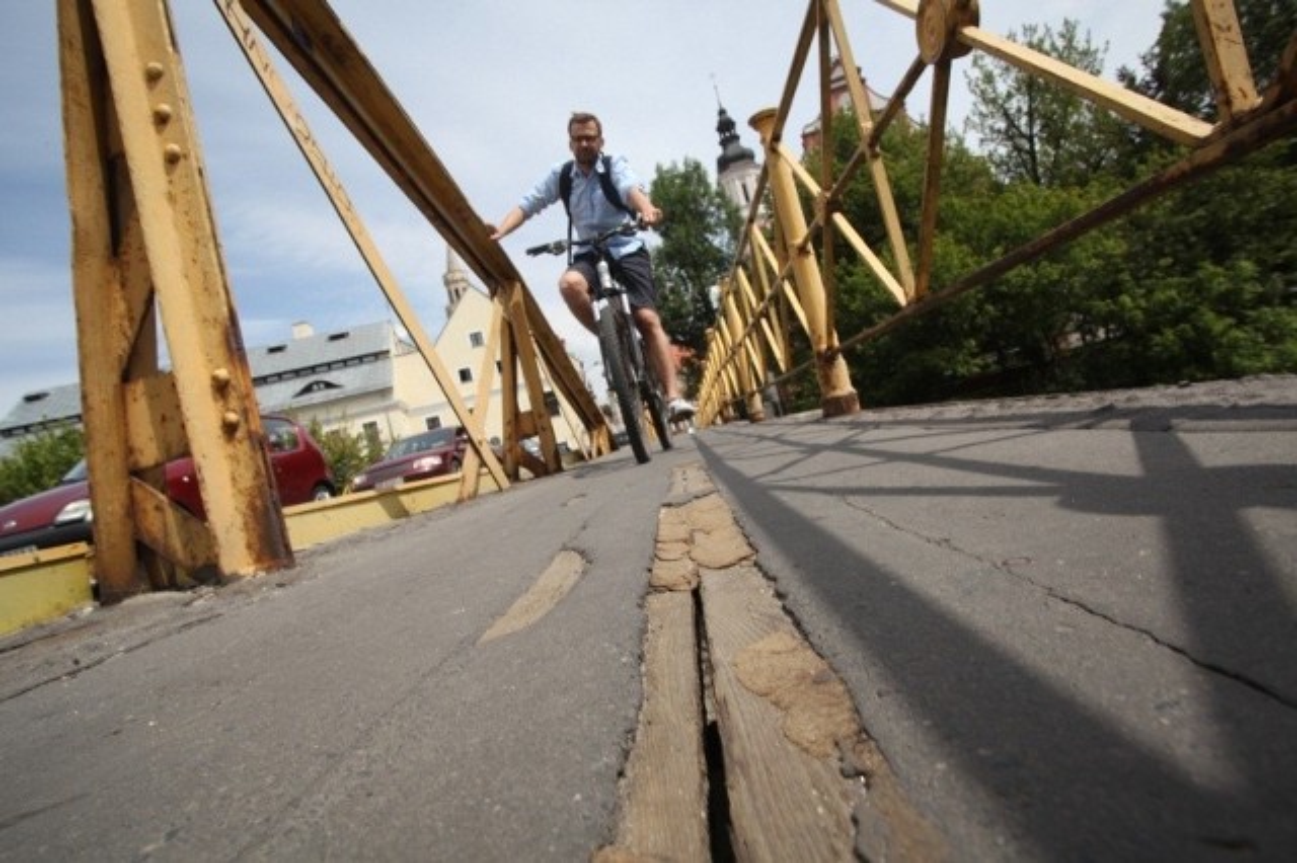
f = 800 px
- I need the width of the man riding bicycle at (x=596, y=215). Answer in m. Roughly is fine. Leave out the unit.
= 0.9
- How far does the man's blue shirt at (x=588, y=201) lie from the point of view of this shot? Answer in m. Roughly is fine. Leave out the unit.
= 4.1
